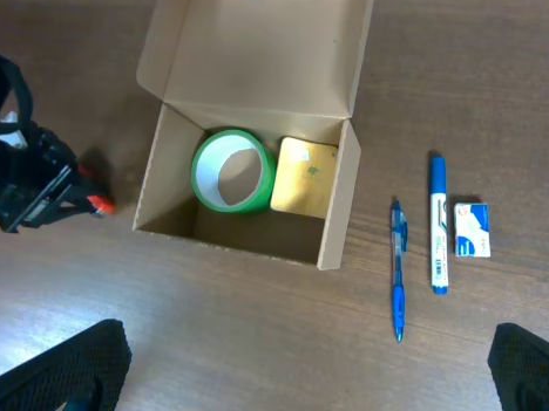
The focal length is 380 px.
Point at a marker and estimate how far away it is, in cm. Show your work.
Location: (438, 198)
Opposite edges: (439, 156), (439, 294)
Span in pixels = 294 − 156 = 138 px
True span ≈ 14.0 cm
Distance from the camera = focal length × true span ÷ span in pixels = 380 × 14.0 ÷ 138 = 38.6 cm
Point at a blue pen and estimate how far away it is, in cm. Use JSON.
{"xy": [399, 223], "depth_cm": 40.1}
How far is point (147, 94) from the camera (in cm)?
51.2
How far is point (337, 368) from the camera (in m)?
0.402
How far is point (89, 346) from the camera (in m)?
0.079
